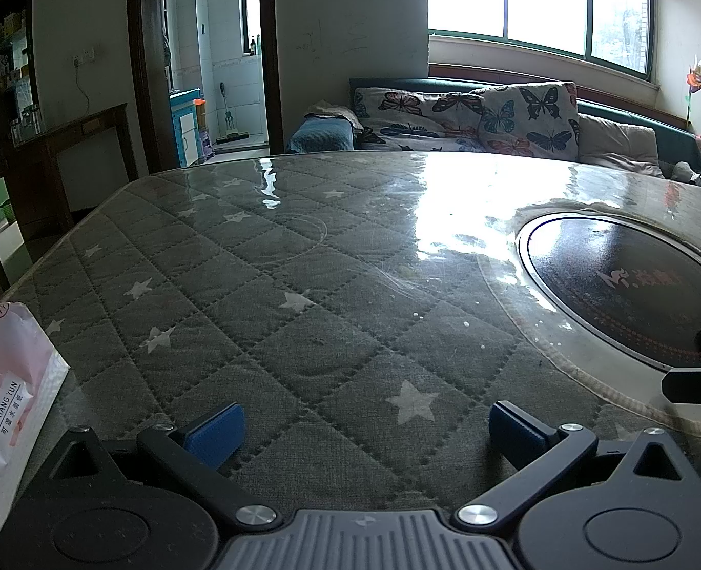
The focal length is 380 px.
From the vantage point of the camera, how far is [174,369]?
0.647 feet

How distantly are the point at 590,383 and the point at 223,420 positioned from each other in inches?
7.22

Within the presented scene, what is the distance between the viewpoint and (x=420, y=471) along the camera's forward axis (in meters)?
0.14

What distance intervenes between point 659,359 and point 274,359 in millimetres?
241

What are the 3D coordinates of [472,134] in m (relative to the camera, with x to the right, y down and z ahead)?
(0.583, -0.747, 1.702)

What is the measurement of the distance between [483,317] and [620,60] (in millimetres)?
3475

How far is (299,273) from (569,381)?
19.1 cm

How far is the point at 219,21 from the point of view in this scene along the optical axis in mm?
3396

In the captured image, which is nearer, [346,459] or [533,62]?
[346,459]

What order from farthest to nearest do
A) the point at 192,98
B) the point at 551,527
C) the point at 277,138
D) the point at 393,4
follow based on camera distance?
1. the point at 192,98
2. the point at 277,138
3. the point at 393,4
4. the point at 551,527

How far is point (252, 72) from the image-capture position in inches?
145.57

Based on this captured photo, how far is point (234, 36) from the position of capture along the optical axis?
3.47 metres

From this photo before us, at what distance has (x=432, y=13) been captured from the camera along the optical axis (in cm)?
220.9

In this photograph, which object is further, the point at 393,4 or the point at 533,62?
the point at 533,62

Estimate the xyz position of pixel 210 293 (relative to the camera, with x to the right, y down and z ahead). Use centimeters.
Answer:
(-10.0, 0.5, 26.0)

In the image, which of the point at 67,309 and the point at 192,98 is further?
the point at 192,98

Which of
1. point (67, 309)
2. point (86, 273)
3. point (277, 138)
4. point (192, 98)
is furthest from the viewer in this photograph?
point (192, 98)

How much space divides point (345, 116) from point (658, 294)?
160.2cm

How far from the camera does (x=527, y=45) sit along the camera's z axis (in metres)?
2.25

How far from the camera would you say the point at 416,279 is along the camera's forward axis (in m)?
0.26

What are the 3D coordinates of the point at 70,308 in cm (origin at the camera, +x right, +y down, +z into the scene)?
(-23.2, 1.5, 25.4)

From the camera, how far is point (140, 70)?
177.5 centimetres

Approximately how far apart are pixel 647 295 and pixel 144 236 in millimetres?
473
